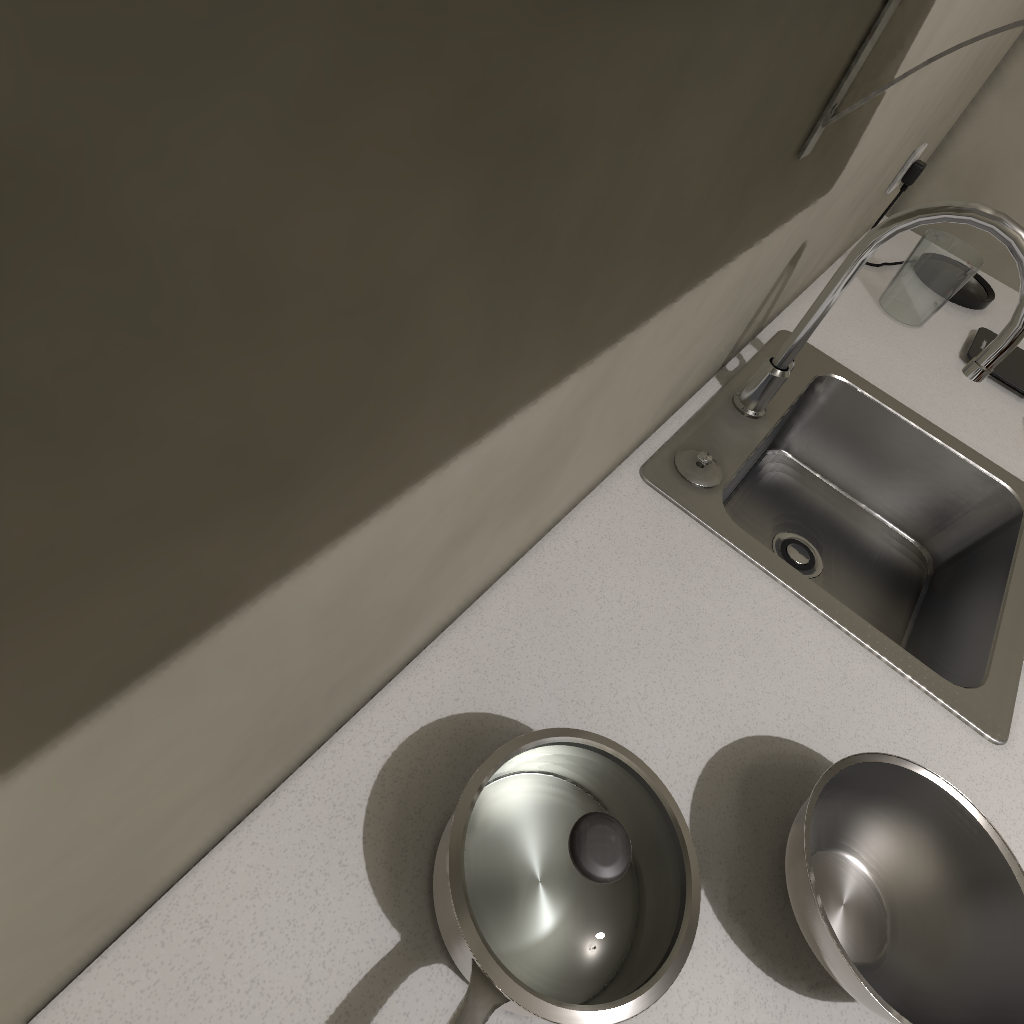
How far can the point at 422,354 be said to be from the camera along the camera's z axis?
10.14 inches

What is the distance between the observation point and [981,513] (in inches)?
41.96

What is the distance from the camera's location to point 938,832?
1.854 feet

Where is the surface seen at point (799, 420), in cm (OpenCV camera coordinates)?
(51.6, -16.4, 116.6)

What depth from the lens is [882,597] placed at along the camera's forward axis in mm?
1053

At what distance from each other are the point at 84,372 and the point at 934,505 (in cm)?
126.3

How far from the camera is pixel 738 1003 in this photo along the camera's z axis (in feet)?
1.64

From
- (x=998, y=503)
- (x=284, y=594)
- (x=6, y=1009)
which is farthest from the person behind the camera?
(x=998, y=503)

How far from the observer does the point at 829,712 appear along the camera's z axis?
0.68m

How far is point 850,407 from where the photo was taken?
111.3cm

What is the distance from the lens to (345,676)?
1.526 feet

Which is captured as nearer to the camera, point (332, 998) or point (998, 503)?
point (332, 998)

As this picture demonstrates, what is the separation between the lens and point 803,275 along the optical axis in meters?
1.10

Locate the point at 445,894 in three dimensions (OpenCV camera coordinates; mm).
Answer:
(-45, 261, 444)

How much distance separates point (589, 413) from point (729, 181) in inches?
7.53

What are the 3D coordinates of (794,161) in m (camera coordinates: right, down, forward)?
(0.234, -0.290, 0.537)

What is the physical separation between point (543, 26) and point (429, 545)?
292 millimetres

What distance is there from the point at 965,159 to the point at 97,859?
205.9 cm

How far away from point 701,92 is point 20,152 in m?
0.30

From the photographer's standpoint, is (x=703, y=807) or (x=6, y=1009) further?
(x=703, y=807)

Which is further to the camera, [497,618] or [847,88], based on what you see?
[497,618]

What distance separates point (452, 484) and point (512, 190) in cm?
18.3

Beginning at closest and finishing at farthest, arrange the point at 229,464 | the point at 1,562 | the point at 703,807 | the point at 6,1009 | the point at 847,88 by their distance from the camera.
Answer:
1. the point at 1,562
2. the point at 229,464
3. the point at 6,1009
4. the point at 847,88
5. the point at 703,807
